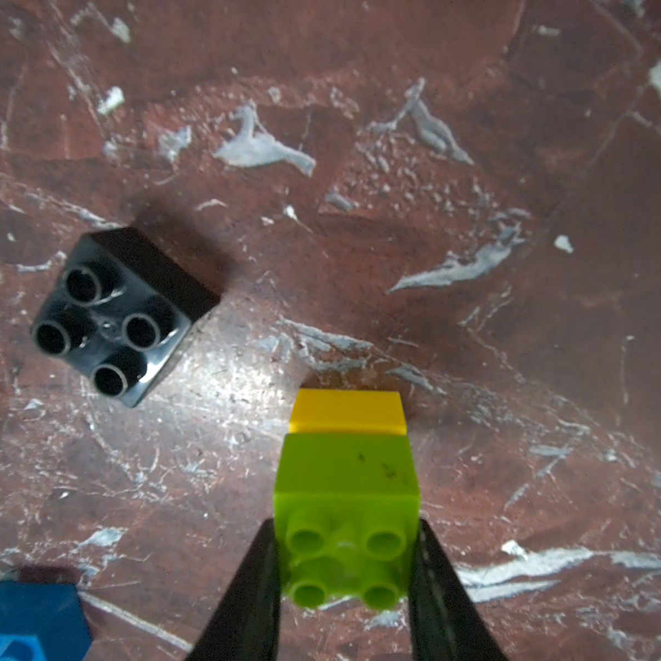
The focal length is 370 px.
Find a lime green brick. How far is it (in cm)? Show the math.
Location: (345, 489)
Edge pixels: (274, 518), (418, 523)
Span in pixels = sqrt((418 - 274)^2 + (523 - 518)^2) = 144 px
Actual span: about 3.1 cm
Depth = focal length * actual span / span in pixels = 370 * 3.1 / 144 = 8.0 cm
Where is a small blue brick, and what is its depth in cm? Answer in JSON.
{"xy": [26, 623], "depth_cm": 13.4}
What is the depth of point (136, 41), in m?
0.091
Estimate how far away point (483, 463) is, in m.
0.124
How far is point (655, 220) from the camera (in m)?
0.099
